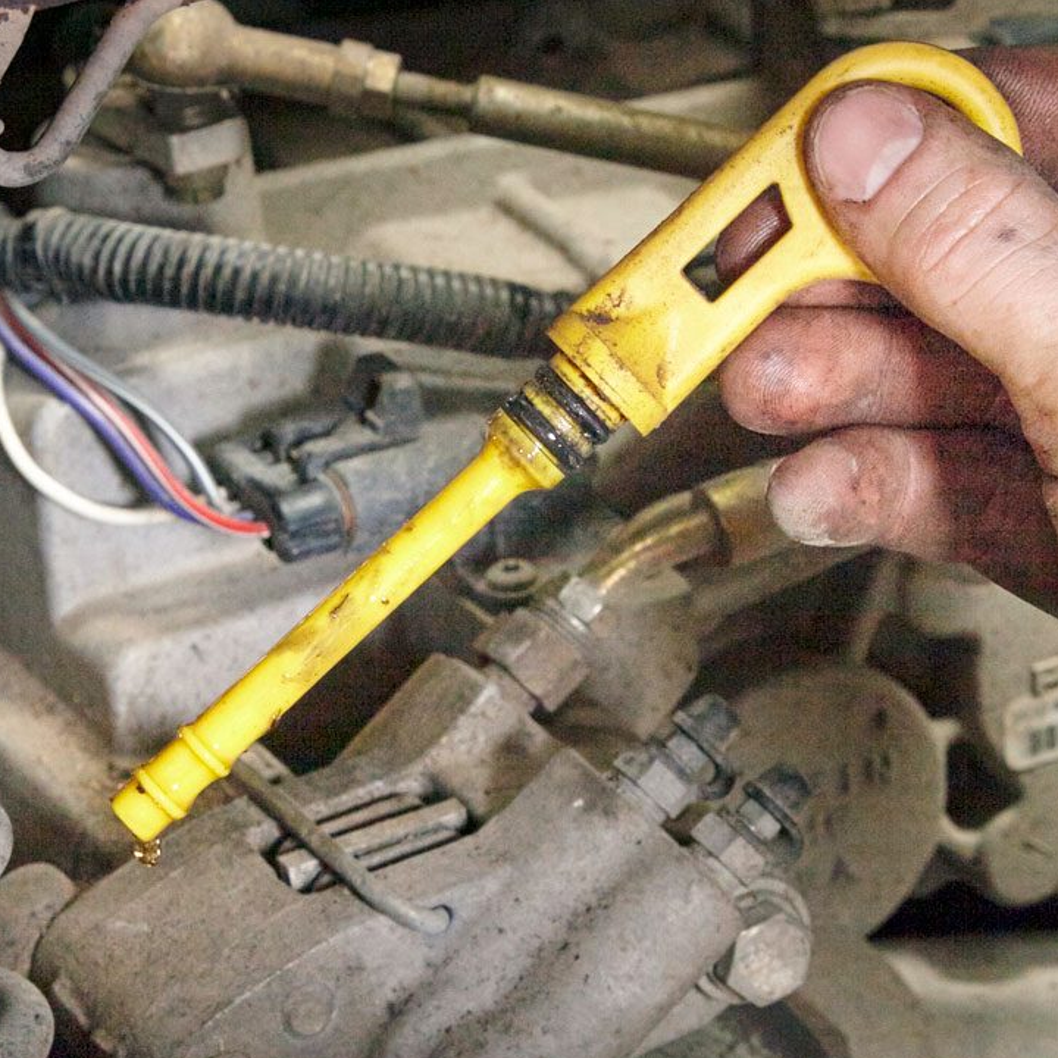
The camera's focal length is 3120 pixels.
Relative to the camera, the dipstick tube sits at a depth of 474 millimeters.
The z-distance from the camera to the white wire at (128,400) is 610 millimeters.
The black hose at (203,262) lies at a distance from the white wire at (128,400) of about 31 millimeters.
